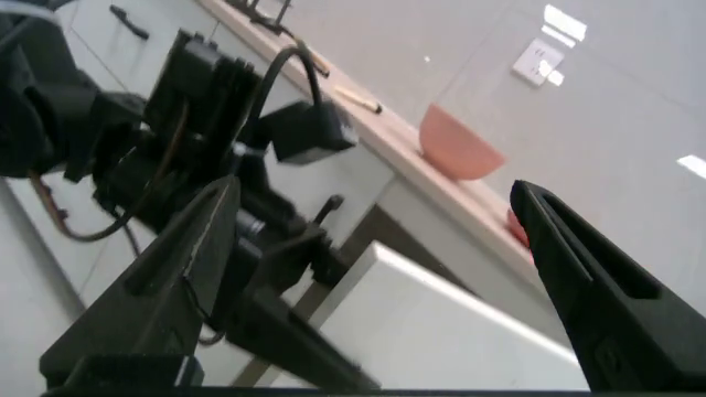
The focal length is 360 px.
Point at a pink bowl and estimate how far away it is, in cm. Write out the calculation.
Position in the image: (461, 143)
Opposite edges: (421, 124), (486, 174)
Size in the image = sqrt((486 - 421)^2 + (174 - 124)^2) = 82 px
Physical size: about 12.3 cm
Depth = focal length * physical size / size in the image = 360 * 12.3 / 82 = 54.0 cm
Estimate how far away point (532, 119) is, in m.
0.908
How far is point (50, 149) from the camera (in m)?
0.199
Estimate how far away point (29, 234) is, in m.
0.929
